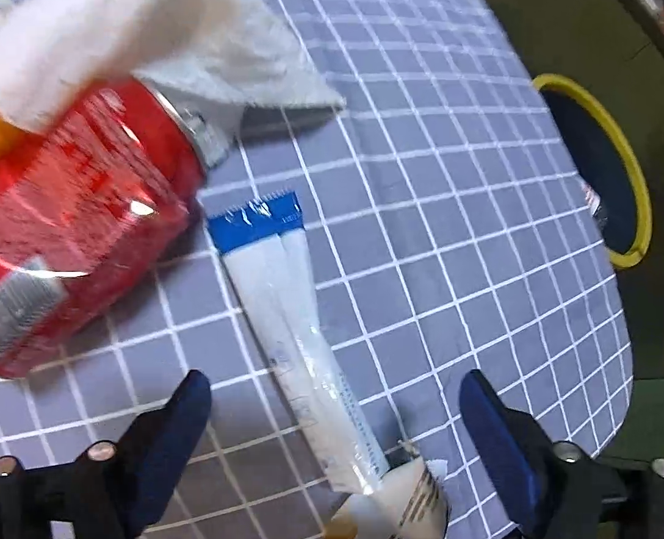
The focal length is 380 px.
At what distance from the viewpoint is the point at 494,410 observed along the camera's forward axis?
0.086m

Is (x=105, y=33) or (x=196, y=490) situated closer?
(x=105, y=33)

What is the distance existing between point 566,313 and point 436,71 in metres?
0.178

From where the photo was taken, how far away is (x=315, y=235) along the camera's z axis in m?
0.169

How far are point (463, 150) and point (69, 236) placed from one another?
0.202 metres

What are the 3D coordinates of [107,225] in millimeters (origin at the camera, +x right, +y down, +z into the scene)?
(-68, -14, 99)

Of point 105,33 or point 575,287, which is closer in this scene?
point 105,33

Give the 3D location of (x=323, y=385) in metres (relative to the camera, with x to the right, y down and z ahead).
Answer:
(-0.003, 0.044, 0.138)

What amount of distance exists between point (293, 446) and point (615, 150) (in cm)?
51.2

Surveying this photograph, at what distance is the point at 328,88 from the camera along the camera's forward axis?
174 millimetres

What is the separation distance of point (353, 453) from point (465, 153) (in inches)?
6.83

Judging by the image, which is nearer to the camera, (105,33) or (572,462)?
(572,462)

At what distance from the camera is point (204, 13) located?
10.9 cm

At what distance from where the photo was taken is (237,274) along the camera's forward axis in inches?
5.89

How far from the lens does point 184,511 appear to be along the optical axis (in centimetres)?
12.7

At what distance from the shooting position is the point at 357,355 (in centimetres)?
16.2

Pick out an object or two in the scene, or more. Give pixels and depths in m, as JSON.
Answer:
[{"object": "white paper towel", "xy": [124, 32], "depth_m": 0.092}, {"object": "checked tablecloth", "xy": [430, 136], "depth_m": 0.201}, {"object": "red cola can", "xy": [57, 227], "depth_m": 0.091}, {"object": "crumpled packet", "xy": [387, 533], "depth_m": 0.116}]

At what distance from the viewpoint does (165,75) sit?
117 mm
